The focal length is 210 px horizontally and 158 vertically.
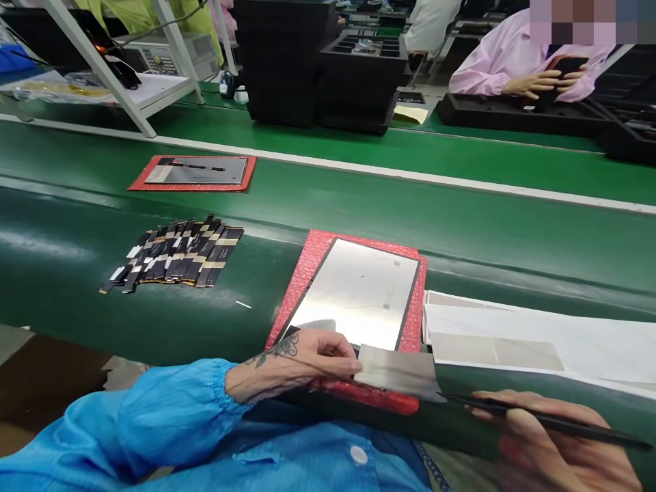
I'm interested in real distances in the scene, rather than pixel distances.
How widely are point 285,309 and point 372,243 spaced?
203 mm

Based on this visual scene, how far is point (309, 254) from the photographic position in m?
0.355

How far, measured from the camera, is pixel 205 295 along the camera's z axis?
0.336 metres

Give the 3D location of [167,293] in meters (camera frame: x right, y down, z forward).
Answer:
(-0.270, 0.106, 0.329)

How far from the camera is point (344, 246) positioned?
1.214 ft

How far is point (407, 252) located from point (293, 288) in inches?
8.19

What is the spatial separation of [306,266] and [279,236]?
0.401 feet

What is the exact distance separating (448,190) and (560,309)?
1.150 ft

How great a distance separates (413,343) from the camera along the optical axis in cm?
30.0

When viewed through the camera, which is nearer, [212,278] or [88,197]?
[212,278]

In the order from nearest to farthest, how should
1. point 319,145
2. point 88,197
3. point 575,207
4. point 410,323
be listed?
point 410,323, point 88,197, point 575,207, point 319,145

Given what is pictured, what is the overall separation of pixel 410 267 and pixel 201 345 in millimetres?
369

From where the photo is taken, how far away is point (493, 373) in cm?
32.4

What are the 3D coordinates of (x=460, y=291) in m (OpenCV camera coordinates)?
(0.223, 0.102, 0.392)

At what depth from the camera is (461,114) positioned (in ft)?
2.457

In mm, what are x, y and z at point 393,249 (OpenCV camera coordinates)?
(111, 8, 383)

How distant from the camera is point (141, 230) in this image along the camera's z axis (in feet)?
1.296

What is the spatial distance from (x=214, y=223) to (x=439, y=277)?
44.9 cm

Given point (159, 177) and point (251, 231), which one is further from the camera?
point (159, 177)

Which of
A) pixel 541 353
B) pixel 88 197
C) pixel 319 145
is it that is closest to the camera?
pixel 541 353

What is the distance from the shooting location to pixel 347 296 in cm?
32.1

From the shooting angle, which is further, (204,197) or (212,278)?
(204,197)

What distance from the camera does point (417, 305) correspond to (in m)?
0.336
